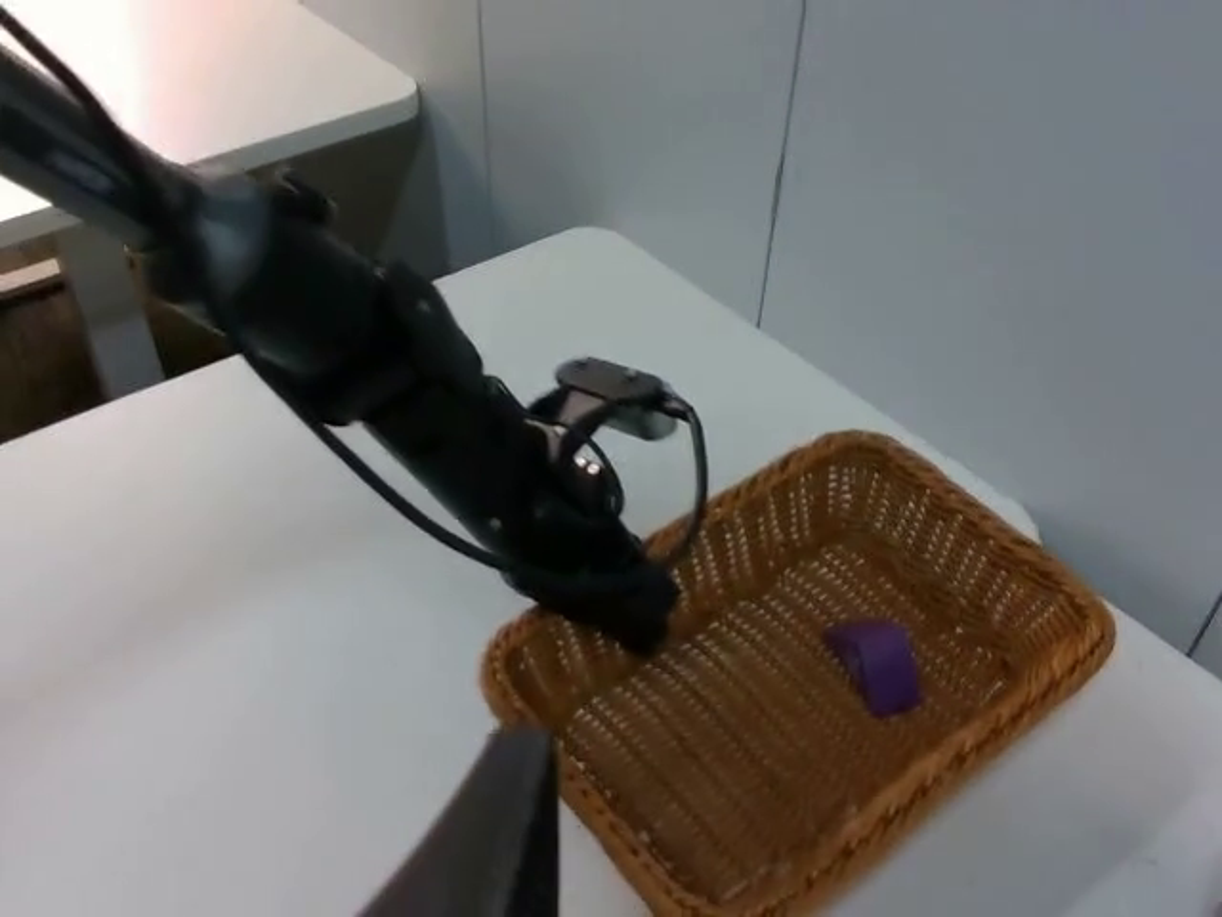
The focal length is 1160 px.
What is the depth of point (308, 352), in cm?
46.1
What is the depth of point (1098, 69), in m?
0.648
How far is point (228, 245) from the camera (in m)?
0.418
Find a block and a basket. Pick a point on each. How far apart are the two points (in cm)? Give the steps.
Block: pixel (873, 665), depth ≈ 66.4 cm
Basket: pixel (993, 572), depth ≈ 68.4 cm
Difference in the image plane ≈ 9.1 cm
Depth difference = 68.4 − 66.4 = 2.0 cm
Straight-line distance = √(difference in the image plane² + depth difference²) = √(9.1² + 2.0²) = 9.3 cm
